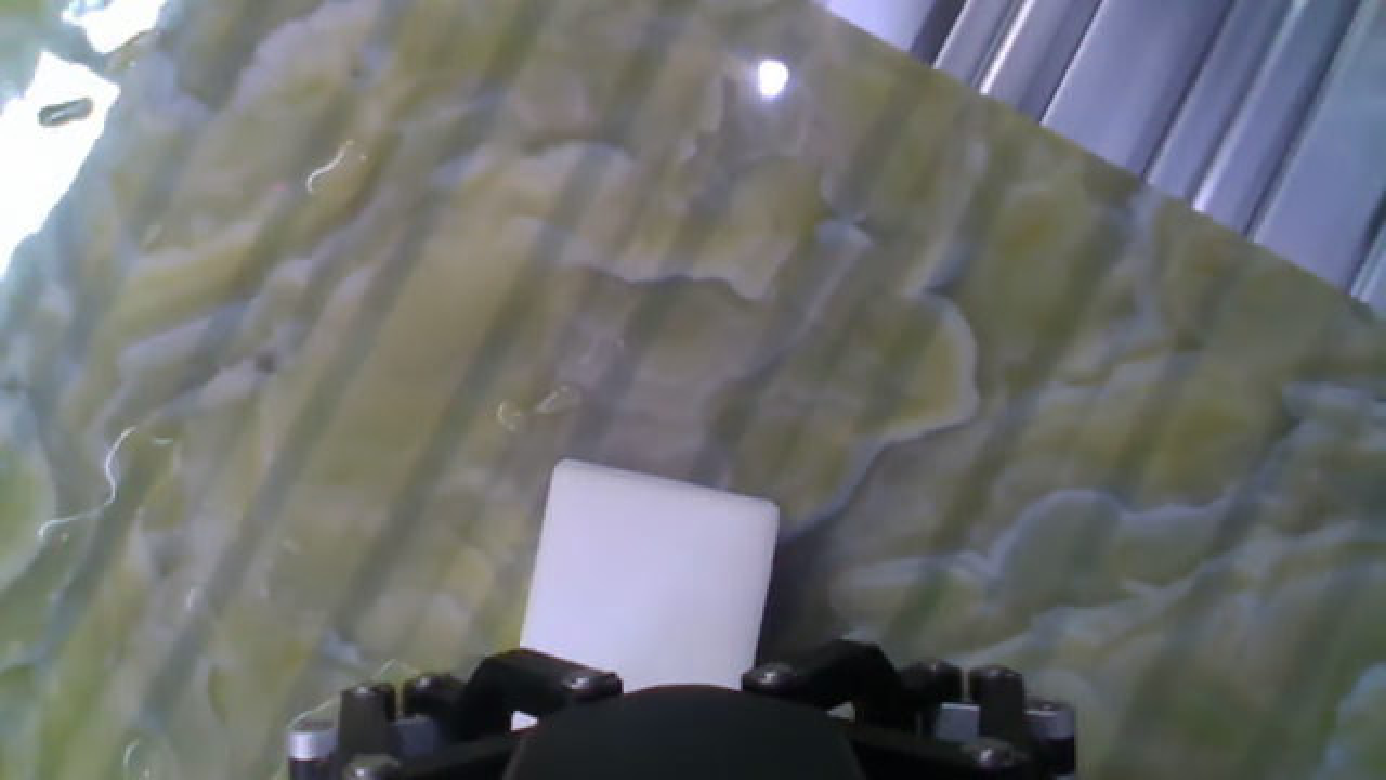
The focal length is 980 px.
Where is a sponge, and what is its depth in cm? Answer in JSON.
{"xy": [655, 568], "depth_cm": 28.6}
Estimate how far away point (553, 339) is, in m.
0.318
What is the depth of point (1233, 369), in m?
0.320
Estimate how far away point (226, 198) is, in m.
0.318
